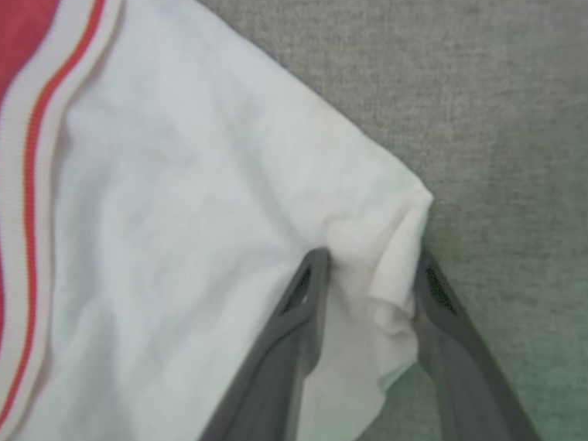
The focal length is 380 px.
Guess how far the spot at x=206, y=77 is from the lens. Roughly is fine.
10 cm
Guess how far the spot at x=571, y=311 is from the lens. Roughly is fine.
8 cm
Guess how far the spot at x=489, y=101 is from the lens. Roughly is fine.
8 cm
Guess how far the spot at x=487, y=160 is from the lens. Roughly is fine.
8 cm
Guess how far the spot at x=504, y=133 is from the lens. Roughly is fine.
8 cm
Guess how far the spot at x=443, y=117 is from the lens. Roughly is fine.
9 cm
